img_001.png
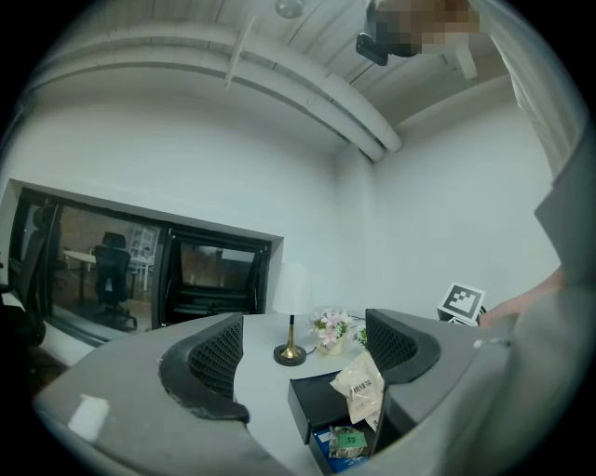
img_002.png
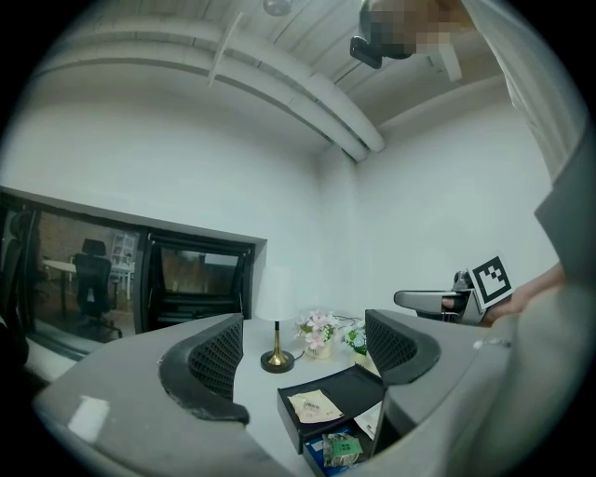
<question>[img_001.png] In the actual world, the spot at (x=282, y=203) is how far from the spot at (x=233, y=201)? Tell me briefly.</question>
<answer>I get 405 mm.</answer>
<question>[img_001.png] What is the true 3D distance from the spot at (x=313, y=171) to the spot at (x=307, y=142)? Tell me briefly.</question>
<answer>Around 404 mm, point to point.</answer>
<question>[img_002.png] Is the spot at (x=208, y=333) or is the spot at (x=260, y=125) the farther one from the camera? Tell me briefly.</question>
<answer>The spot at (x=260, y=125).</answer>
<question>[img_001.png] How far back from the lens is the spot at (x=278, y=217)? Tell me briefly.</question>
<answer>That's 1140 mm.</answer>
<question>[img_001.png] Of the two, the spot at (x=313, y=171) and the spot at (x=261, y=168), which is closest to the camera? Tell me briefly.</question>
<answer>Closer: the spot at (x=261, y=168)</answer>
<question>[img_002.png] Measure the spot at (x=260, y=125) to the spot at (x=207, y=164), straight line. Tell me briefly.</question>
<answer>It's about 755 mm.</answer>
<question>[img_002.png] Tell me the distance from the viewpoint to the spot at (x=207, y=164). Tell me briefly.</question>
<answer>I'd estimate 877 mm.</answer>
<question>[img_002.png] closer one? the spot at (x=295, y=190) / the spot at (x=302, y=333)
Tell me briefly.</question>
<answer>Should be the spot at (x=302, y=333).</answer>
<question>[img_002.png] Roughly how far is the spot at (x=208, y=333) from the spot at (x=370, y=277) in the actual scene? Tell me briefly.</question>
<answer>Straight line: 1374 mm.</answer>
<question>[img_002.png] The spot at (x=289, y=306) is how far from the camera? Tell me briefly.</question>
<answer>About 444 mm from the camera.</answer>
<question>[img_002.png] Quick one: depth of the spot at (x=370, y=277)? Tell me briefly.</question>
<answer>It's roughly 1195 mm from the lens.</answer>
